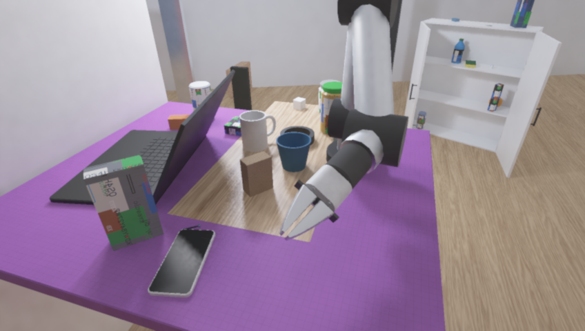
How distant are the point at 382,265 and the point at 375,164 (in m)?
0.17

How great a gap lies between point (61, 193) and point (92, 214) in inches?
4.50

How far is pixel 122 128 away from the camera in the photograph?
41.72 inches

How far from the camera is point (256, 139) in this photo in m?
0.90

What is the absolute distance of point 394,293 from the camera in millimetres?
518

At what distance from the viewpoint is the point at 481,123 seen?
252.5 cm

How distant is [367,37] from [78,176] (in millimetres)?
735

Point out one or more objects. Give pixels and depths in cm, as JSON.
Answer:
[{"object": "box", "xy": [256, 173], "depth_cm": 71.7}, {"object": "mug", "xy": [255, 130], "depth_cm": 88.2}, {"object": "cube", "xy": [299, 103], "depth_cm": 115.9}, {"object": "laptop", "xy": [154, 150], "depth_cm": 90.5}]

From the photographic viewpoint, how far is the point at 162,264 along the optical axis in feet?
1.85

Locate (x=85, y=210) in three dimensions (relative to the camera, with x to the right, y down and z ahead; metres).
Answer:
(-0.442, 0.096, 0.705)

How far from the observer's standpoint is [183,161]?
81.8 cm

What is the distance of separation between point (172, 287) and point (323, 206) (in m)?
0.27

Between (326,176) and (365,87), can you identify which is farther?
(365,87)

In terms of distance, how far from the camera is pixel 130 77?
3.561ft

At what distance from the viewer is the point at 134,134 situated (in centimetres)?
99.2

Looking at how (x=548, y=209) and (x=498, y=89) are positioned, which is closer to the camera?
(x=548, y=209)

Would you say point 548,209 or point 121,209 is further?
point 548,209

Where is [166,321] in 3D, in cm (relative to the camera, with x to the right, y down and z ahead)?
(-18.4, 22.7, 48.3)
